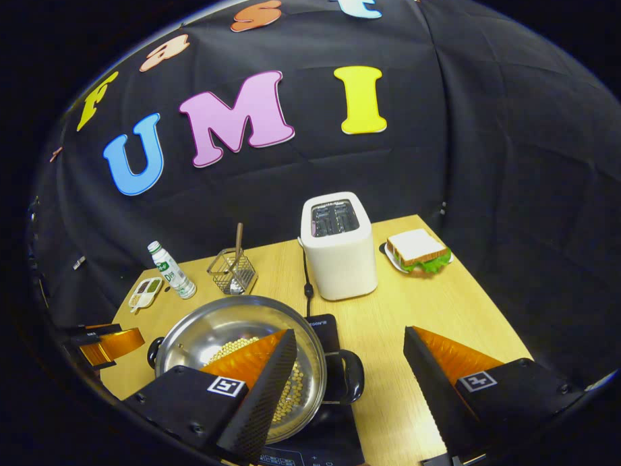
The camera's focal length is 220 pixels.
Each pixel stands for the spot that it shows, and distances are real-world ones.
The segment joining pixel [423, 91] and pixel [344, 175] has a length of 20.5 inches.
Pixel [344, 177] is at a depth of 30.5 inches.
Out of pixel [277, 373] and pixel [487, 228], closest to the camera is pixel [277, 373].
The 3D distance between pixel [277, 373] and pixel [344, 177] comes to 30.2 inches.
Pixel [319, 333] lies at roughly 12.3 inches from the camera.
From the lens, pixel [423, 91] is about 23.3 inches away.
